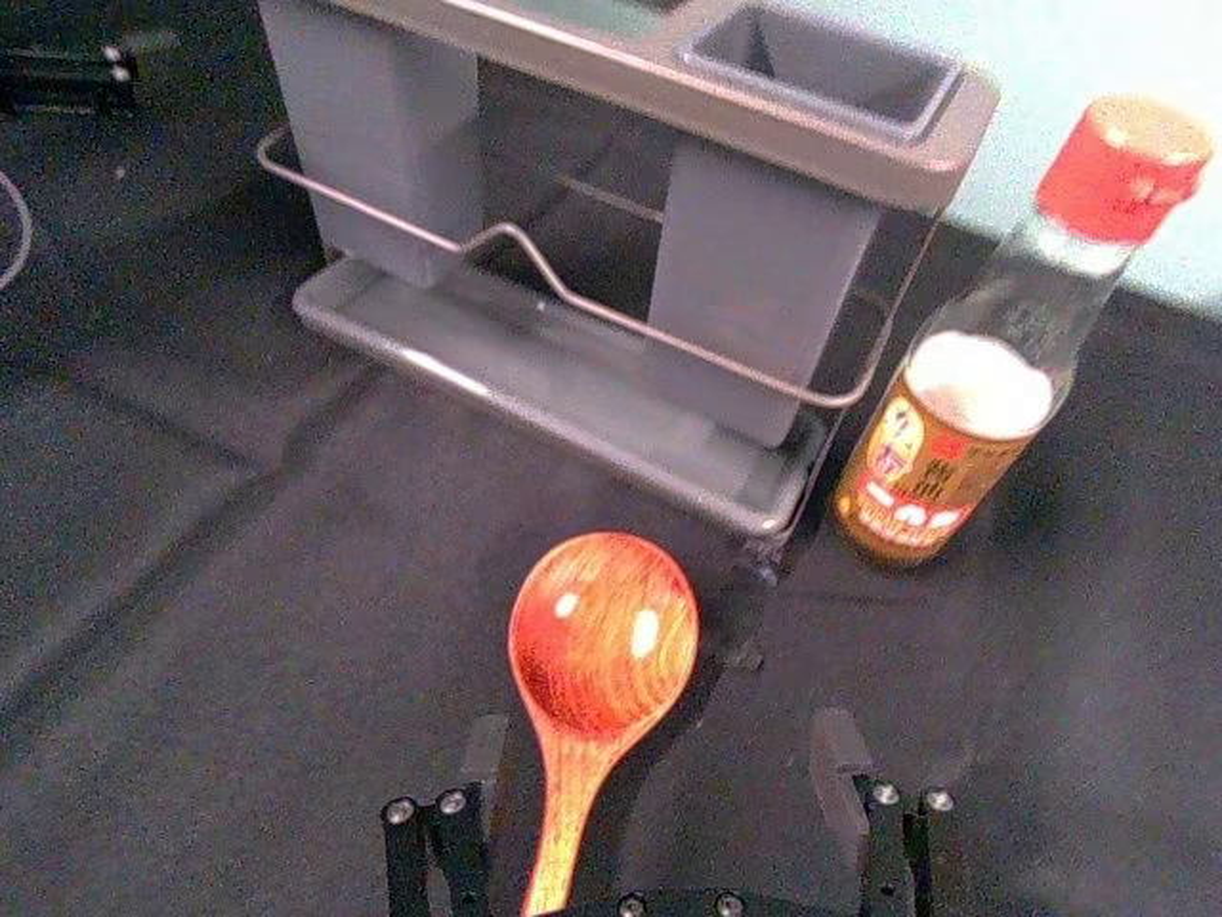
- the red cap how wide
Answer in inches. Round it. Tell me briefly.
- Probably around 1 inch.
